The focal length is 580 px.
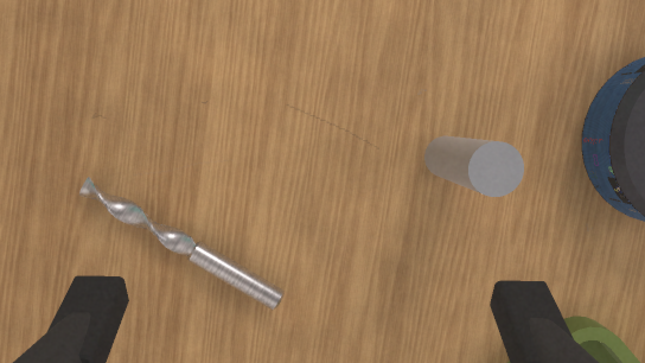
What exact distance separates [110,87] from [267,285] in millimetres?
127

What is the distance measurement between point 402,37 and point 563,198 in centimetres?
11.7

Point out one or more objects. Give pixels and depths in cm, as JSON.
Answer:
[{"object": "cylinder", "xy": [476, 164], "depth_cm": 21.9}]

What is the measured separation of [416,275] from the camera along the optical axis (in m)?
0.301

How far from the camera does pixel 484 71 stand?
0.956 ft

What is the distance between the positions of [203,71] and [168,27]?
27 millimetres

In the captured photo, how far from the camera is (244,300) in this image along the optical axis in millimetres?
299

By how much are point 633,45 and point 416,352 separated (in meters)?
0.190

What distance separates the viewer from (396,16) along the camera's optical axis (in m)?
0.287

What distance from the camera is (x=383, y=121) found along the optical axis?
0.958 feet

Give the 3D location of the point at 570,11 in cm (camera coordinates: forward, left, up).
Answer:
(29.0, -12.3, 8.4)

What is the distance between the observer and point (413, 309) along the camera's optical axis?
0.994 ft

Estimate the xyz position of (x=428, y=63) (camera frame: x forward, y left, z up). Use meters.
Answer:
(0.290, -0.053, 0.059)

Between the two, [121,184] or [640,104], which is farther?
[121,184]

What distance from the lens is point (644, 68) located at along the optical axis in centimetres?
26.6

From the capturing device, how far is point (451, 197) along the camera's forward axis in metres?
0.297
